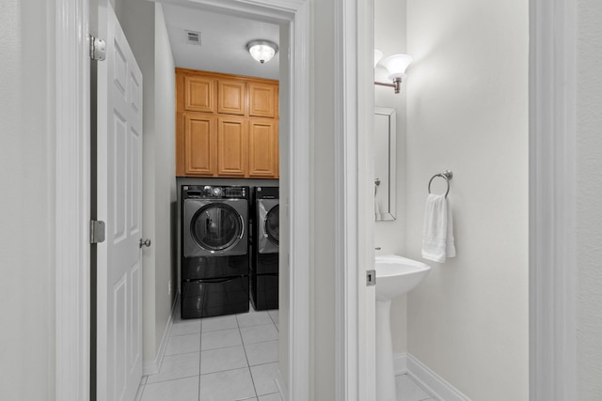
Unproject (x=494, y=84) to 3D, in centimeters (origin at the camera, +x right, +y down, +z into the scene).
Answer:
(99, -59, 159)

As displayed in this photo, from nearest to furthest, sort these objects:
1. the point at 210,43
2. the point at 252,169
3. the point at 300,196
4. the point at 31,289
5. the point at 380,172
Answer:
the point at 31,289 → the point at 300,196 → the point at 380,172 → the point at 210,43 → the point at 252,169

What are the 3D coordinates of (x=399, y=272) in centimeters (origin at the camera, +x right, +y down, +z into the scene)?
(57, 42, 178)

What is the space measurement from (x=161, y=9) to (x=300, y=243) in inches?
90.4

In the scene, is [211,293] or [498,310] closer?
[498,310]

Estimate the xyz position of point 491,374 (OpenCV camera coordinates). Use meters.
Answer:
(0.98, 0.89, 1.58)

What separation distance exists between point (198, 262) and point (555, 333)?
10.0 feet

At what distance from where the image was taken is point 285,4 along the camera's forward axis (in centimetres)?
133

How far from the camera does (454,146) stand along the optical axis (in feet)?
5.99

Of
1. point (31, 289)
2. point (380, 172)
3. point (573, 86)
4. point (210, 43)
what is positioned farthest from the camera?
point (210, 43)

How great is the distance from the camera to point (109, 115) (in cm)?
127

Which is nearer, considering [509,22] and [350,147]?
[350,147]

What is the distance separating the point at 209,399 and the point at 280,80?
2013 mm

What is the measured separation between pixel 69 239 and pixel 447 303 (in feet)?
6.32

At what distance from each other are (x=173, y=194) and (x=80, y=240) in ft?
7.71

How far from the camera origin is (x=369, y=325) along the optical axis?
3.57ft

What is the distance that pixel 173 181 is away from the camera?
337cm

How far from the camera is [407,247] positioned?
7.06 ft

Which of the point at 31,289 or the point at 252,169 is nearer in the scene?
the point at 31,289

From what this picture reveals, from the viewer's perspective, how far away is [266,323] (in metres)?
3.05

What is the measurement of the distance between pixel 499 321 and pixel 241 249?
2398mm

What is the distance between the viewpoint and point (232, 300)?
326 centimetres

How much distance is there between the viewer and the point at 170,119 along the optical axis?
10.1 ft
